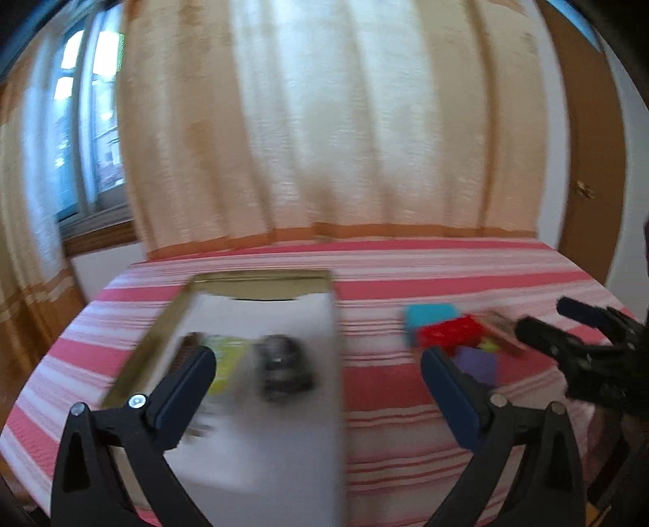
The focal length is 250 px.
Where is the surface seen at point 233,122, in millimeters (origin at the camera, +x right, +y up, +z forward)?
(-160, 292, 382)

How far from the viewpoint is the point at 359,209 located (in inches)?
19.41

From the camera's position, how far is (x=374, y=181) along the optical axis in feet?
1.51

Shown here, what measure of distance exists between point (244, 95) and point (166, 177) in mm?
232

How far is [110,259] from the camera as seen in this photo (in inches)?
22.18

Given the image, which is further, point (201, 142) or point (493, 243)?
point (493, 243)

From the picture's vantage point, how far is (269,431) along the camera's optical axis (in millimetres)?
169

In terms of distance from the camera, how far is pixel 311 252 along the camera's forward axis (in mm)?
483

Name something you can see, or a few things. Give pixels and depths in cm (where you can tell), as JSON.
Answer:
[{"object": "gold metal tray", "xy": [260, 282], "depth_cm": 32.0}, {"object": "wooden door", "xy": [584, 170]}, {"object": "green-labelled plastic box", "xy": [227, 361], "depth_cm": 20.4}, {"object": "window", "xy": [85, 134]}]

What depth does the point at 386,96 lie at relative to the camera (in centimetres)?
37.6

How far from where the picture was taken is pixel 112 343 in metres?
0.26

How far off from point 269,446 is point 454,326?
0.19 meters

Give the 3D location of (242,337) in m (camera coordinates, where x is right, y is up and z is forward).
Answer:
(-0.085, -0.068, 0.268)

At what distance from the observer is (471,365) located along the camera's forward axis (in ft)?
0.53

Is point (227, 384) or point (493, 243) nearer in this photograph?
point (227, 384)

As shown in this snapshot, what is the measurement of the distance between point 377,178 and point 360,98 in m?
0.17

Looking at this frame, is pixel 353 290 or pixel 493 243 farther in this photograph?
pixel 493 243

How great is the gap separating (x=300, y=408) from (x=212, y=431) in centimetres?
7.9
